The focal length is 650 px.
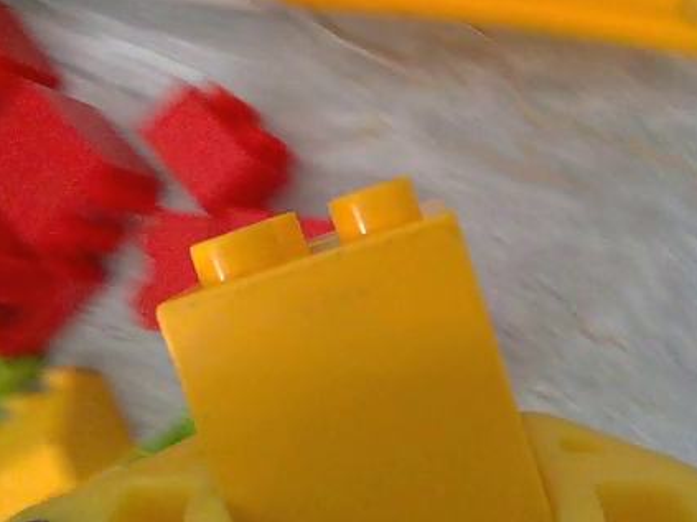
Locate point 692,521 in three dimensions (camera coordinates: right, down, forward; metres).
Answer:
(0.034, 0.026, 0.063)

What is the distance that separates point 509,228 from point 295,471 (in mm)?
124

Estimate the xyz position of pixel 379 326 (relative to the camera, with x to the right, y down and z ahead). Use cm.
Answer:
(0.3, 0.7, 6.6)

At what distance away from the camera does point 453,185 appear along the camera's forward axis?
18.2 cm

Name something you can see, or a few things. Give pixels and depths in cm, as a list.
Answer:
- orange-yellow brick (343, 389): 6.7 cm
- legos (46, 167): 18.1 cm

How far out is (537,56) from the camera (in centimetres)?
17.7

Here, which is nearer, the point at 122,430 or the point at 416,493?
the point at 416,493

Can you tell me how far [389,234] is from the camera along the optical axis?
0.067 metres

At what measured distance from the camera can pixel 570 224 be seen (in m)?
0.173

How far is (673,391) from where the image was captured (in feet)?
0.540

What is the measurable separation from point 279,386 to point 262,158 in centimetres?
11.4

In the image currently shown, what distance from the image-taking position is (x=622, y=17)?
14.0 centimetres

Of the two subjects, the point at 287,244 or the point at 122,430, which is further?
the point at 122,430

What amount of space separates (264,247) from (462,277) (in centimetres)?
2.1

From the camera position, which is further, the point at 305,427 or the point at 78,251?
the point at 78,251

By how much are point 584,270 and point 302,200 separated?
8.4 centimetres

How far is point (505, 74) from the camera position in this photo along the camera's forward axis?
179 millimetres

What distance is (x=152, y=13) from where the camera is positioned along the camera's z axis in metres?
0.211
